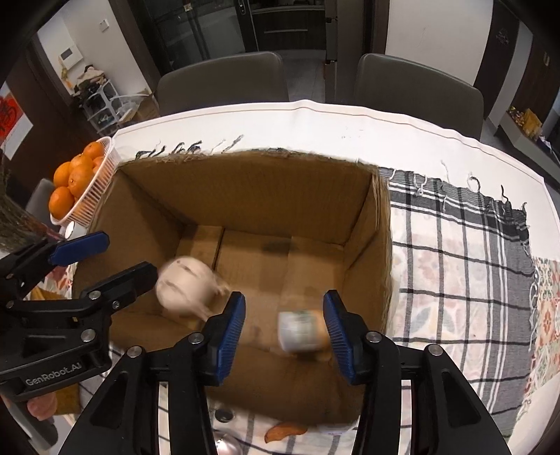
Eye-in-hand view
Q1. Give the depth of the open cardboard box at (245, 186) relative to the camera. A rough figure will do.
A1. 0.17m

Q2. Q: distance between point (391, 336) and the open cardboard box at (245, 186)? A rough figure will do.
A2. 0.23m

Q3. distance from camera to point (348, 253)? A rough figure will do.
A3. 0.22m

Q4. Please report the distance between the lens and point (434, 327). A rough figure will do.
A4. 0.21m

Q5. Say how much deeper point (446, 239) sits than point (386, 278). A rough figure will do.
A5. 0.15m

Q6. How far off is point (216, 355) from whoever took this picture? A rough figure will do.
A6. 0.07m

